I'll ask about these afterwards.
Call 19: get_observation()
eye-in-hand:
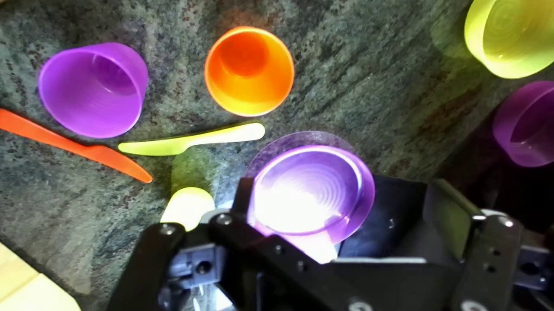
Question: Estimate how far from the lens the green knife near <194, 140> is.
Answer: Roughly 385 mm

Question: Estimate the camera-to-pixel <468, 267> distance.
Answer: Roughly 84 mm

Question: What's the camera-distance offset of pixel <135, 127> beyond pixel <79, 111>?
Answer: Roughly 78 mm

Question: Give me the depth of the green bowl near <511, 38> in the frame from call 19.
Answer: Roughly 382 mm

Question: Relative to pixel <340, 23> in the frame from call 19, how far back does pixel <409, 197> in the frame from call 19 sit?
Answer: Roughly 136 mm

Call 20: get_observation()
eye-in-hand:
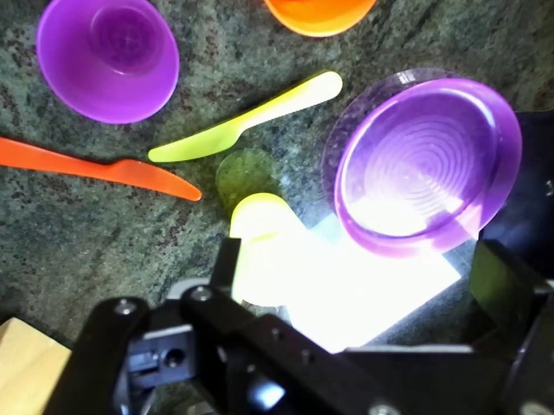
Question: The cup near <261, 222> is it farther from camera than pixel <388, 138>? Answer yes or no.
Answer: No

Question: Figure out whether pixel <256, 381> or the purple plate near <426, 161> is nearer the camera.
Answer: Pixel <256, 381>

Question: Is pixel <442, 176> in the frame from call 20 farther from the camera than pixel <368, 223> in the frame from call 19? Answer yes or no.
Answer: No

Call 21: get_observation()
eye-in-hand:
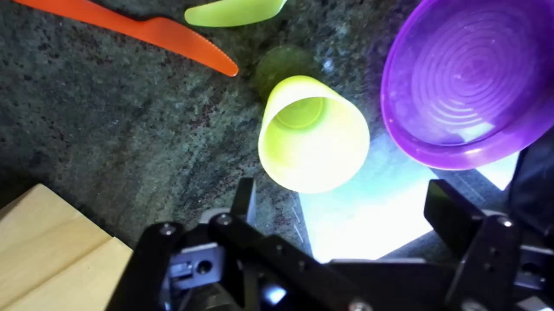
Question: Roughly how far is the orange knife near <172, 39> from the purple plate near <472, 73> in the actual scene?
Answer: Roughly 263 mm

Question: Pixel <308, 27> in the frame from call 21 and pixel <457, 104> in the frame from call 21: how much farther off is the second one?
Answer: Roughly 43 mm

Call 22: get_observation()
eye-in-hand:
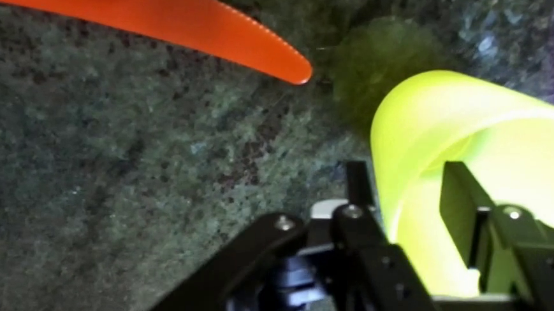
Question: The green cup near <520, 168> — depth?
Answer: Roughly 182 mm

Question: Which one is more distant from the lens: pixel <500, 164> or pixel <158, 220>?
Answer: Pixel <158, 220>

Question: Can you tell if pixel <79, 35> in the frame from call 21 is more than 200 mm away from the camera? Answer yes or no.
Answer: Yes

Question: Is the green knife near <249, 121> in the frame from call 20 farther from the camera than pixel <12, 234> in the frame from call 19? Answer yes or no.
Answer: No

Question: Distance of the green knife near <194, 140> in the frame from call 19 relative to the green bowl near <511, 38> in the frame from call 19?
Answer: Roughly 400 mm

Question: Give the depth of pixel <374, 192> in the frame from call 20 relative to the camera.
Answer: Roughly 421 mm

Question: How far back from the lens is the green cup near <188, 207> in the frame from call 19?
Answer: Roughly 377 mm

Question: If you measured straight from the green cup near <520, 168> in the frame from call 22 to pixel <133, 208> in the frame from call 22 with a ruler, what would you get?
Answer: Roughly 173 mm

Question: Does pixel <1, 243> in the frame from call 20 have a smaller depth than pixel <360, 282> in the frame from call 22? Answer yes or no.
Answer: No

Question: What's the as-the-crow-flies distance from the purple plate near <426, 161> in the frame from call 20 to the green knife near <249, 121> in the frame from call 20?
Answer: Roughly 179 mm

